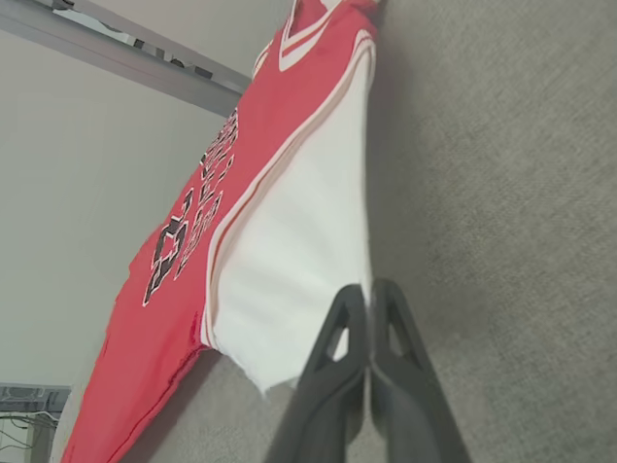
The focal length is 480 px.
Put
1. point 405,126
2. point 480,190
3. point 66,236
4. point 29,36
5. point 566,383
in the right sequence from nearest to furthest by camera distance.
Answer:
point 566,383 → point 480,190 → point 405,126 → point 29,36 → point 66,236

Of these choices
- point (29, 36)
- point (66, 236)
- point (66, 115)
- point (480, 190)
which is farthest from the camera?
point (66, 236)

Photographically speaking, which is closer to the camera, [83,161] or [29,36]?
[29,36]

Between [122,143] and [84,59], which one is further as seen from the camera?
[122,143]

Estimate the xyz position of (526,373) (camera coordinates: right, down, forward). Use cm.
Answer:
(6.2, 4.1, 13.0)

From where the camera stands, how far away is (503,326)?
14.0 centimetres

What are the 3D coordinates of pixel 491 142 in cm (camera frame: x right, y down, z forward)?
(6.5, -3.2, 16.6)

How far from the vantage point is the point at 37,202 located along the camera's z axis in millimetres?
769

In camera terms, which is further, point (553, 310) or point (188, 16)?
point (188, 16)

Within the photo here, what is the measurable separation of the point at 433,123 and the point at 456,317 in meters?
0.08

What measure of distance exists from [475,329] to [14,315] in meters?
1.01

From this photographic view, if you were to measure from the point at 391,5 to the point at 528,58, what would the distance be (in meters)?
0.12

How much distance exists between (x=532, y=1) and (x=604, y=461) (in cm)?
15.4

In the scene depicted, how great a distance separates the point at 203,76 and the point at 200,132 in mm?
88

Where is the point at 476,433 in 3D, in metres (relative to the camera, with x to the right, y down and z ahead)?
(0.051, 0.061, 0.138)

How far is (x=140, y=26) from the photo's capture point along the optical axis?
59.8cm

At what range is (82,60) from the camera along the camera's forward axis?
2.008 ft

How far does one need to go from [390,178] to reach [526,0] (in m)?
0.09

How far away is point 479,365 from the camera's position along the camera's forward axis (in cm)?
14.4

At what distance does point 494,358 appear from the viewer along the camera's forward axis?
0.14m

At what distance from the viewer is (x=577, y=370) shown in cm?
11.9

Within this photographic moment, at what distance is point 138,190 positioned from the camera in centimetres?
78.1

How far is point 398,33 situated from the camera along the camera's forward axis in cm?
24.5
